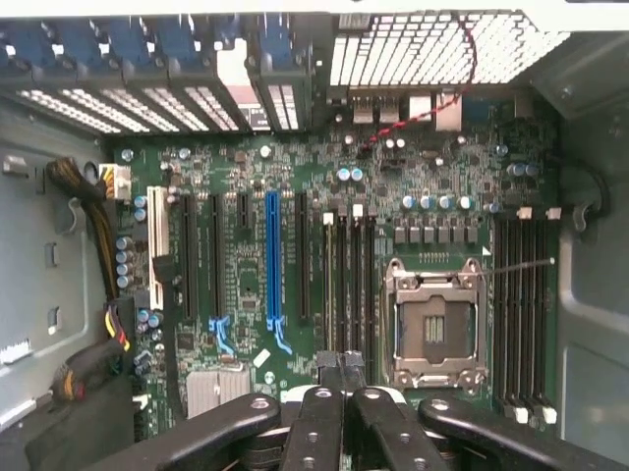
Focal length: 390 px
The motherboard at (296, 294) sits 28.4 cm from the camera.
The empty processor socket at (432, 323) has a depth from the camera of 28.2 cm.
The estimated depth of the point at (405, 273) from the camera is 28.1 cm.
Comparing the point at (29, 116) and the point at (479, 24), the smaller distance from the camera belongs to the point at (479, 24).
